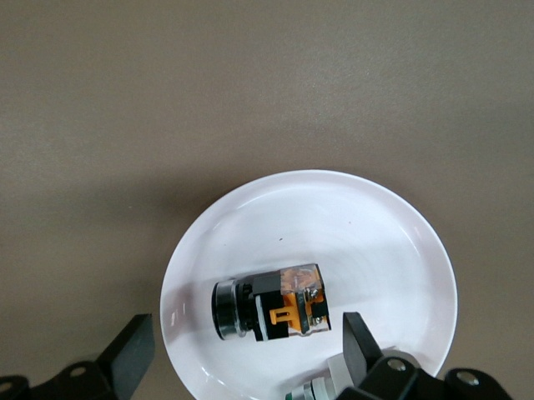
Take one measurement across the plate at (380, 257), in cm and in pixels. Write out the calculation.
Real span ≈ 17.8 cm
Edge pixels: (160, 304), (448, 259)
Span in the image = √((448 - 160)² + (304 - 259)²) = 291 px
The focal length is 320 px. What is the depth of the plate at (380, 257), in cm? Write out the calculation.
Depth = focal length × real span / span in the image = 320 × 17.8 / 291 = 19.6 cm
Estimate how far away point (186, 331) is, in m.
0.213
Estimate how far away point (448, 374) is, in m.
0.098
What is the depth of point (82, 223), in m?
0.212
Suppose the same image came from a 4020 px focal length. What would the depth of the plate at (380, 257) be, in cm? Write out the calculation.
Depth = focal length × real span / span in the image = 4020 × 17.8 / 291 = 245.9 cm
